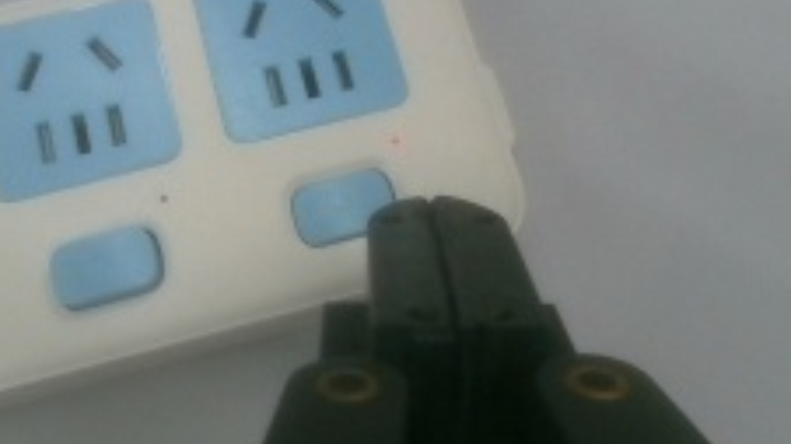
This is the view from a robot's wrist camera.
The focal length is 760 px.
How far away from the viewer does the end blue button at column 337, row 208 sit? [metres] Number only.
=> 0.134
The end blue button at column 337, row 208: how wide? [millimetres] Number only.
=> 13
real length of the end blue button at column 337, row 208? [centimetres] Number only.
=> 1.9
